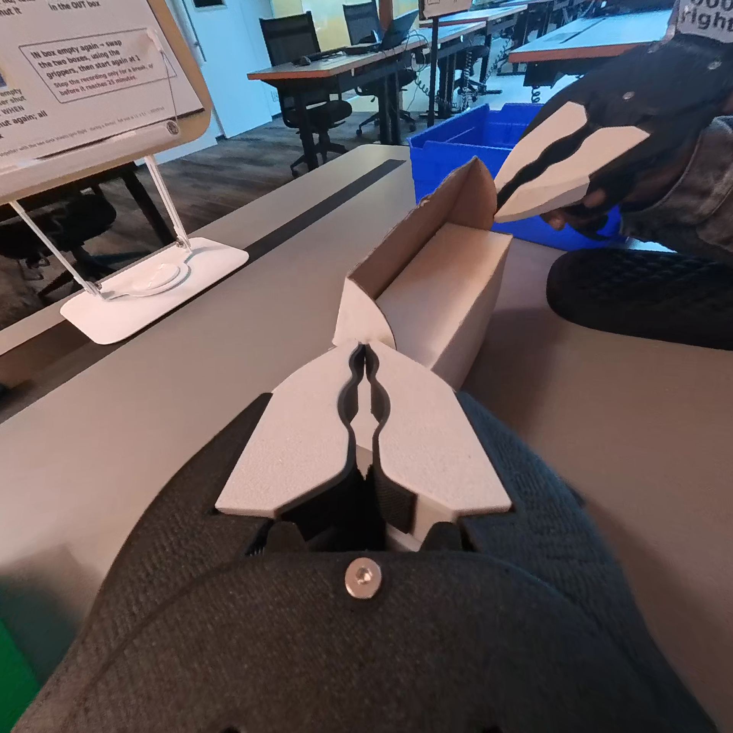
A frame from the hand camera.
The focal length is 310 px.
Tell me the distance between the camera and the surface at (190, 346). Measure in centimeters.

Roughly 34.3 centimeters

Tell me the distance between the camera and the surface at (45, 562). Measure in centimeters.

Roughly 20.8 centimeters

Tell me the distance between the camera and the surface at (369, 208). Measure in centimeters.

Roughly 53.4 centimeters

Tell me the distance between the camera and the surface at (584, 259). Measure in centimeters.

Roughly 33.3 centimeters

Tell me the distance between the camera and the surface at (584, 314). Measure in centimeters.

Roughly 29.0 centimeters

Tell me the distance between the camera and the surface at (4, 223). Measure in centimeters.

Roughly 131.4 centimeters

I want to know how far the surface at (269, 36) is from the camera. Measure in centimeters.

Roughly 240.8 centimeters

The surface at (4, 223) from the surface at (269, 36), distance? Measure in centimeters.

Roughly 239.2 centimeters

